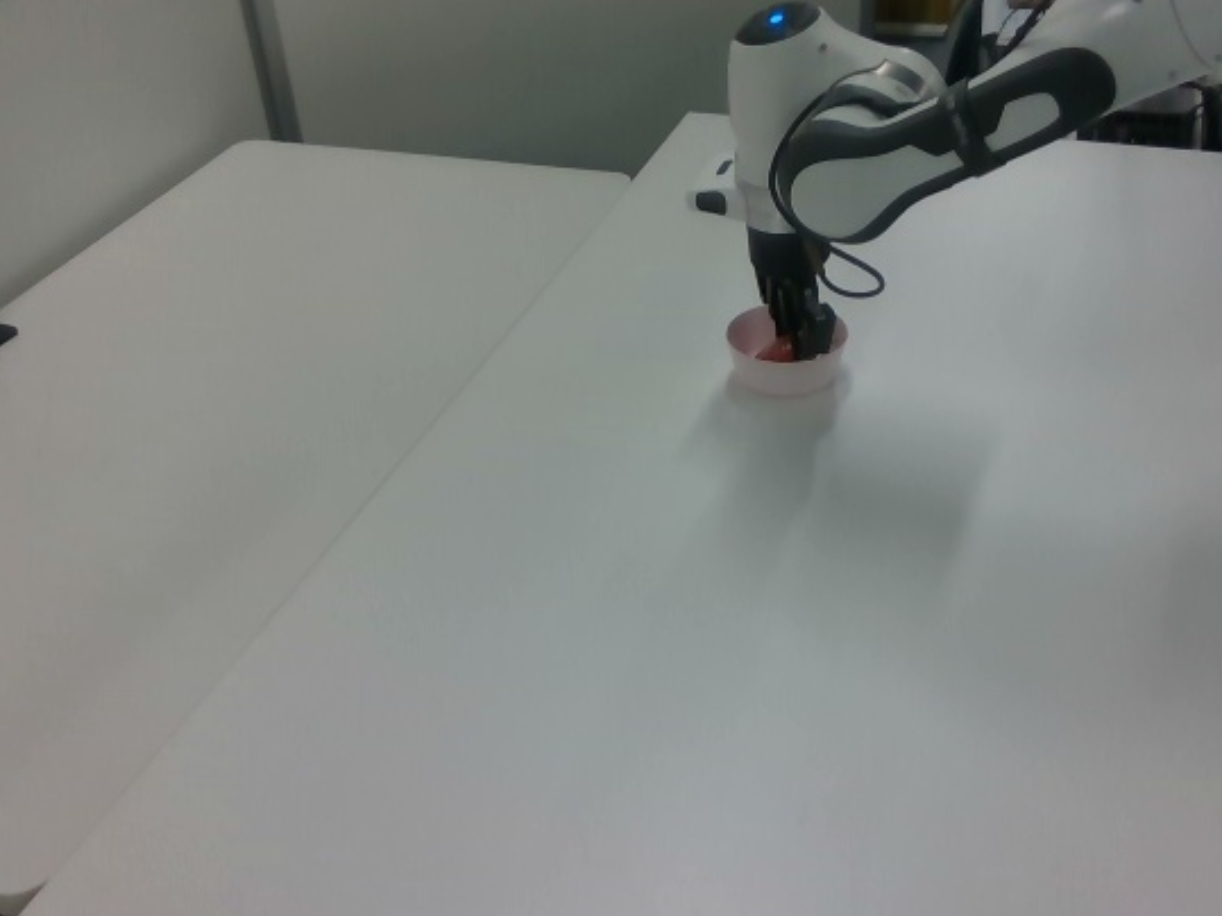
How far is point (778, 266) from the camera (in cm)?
123.6
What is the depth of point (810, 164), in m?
1.038
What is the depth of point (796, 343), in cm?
130.3
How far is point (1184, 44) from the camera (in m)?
0.914
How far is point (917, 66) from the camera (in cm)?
109.0
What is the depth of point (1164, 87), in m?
0.951
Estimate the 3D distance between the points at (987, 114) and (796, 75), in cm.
18.5
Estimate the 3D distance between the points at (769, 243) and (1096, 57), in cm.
35.5
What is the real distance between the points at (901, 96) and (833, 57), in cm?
6.5
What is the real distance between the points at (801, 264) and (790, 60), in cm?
20.2
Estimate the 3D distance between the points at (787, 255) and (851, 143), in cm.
21.1
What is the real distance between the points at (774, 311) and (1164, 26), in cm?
49.2
